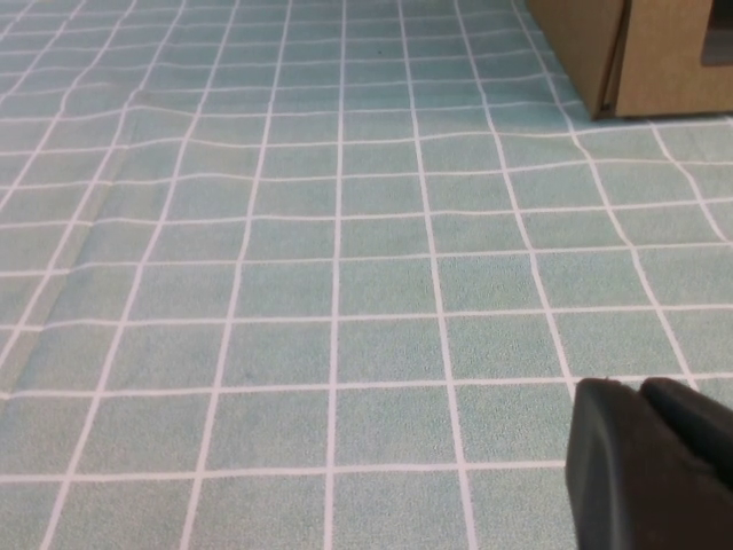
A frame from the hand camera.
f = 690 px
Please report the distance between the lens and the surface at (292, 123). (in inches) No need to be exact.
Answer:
17 inches, roughly.
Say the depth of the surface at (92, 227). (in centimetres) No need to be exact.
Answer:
Around 37 centimetres.
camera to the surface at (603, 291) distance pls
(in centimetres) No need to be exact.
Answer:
32 centimetres or so.
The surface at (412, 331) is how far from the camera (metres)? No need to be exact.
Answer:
That's 0.30 metres.
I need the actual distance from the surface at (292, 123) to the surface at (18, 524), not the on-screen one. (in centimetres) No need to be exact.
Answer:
About 28 centimetres.
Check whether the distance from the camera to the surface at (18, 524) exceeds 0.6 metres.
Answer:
Nope.
